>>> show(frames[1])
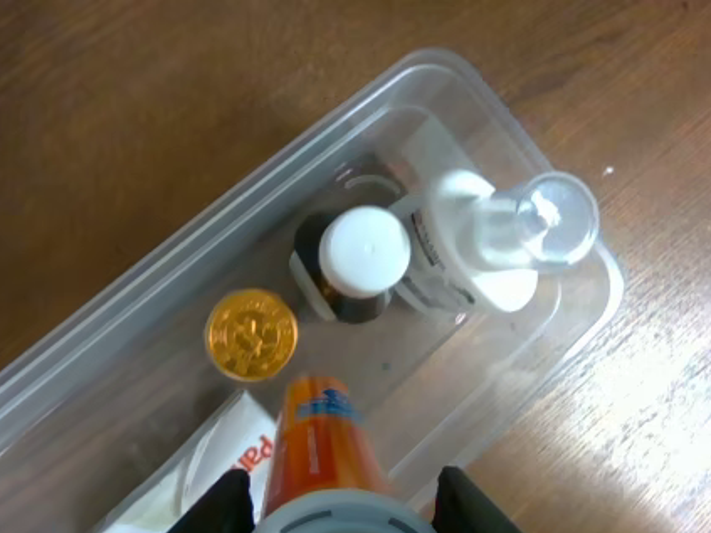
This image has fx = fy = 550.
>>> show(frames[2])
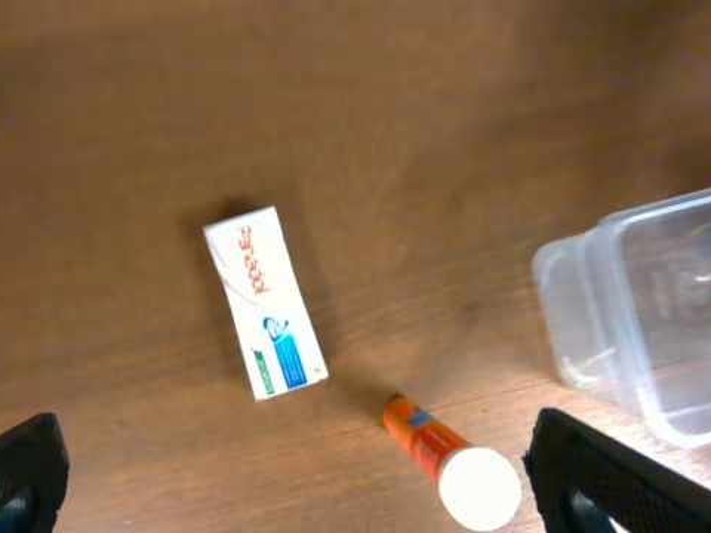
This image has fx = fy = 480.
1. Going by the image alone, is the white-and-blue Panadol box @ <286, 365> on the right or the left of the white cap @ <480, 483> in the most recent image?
left
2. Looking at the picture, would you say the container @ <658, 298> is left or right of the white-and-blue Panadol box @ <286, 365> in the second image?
right
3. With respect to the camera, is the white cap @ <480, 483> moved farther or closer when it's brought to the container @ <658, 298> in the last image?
farther
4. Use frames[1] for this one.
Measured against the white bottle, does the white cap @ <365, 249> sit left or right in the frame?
left
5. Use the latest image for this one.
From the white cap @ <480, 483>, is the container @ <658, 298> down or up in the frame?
up
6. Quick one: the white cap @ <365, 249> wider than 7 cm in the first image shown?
nope
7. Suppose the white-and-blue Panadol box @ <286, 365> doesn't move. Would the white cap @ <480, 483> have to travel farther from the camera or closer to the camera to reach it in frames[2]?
farther
